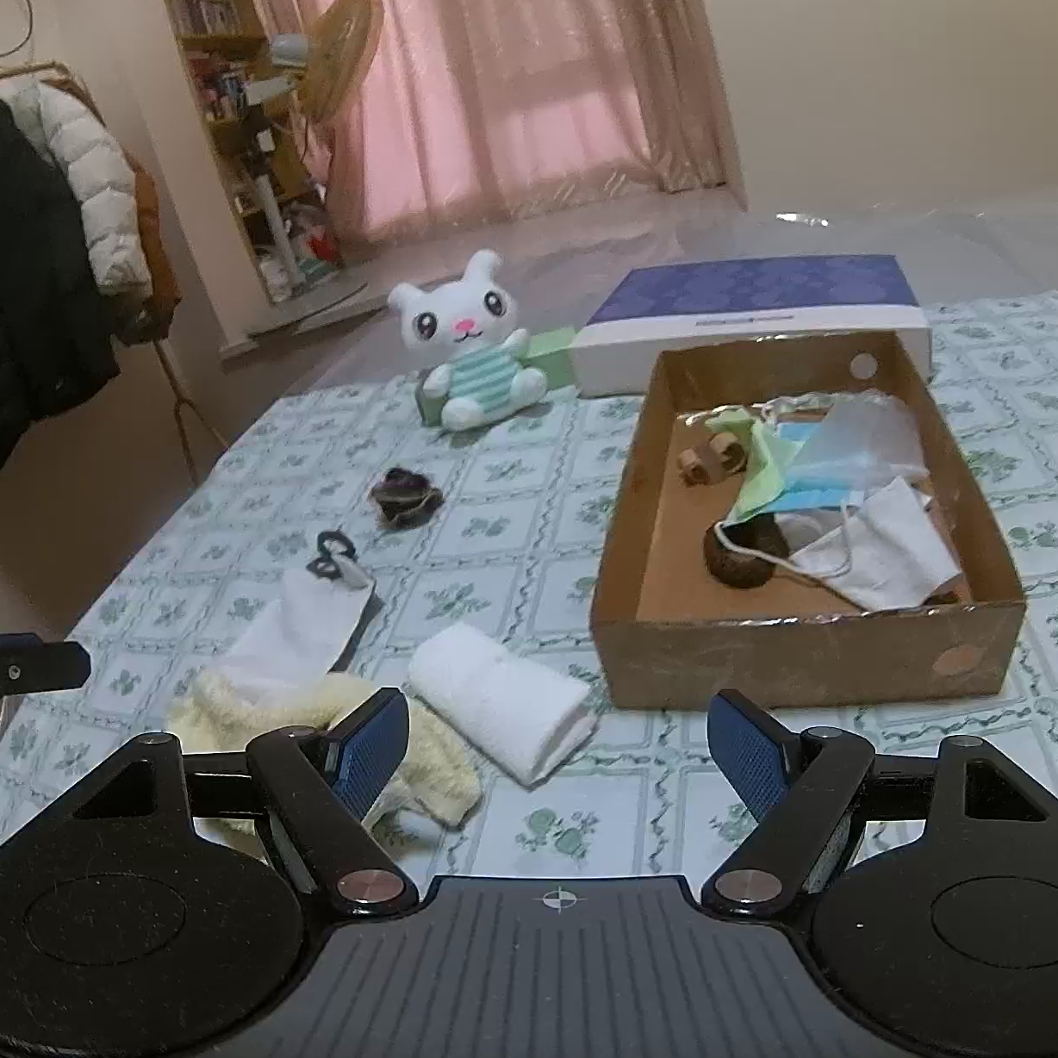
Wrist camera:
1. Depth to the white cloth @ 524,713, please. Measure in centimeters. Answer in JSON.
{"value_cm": 32.1}
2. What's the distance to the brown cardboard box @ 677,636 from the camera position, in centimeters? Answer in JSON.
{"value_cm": 29.6}
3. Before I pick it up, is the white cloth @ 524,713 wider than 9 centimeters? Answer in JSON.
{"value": false}
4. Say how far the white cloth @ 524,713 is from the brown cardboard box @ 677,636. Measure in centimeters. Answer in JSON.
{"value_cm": 8.9}
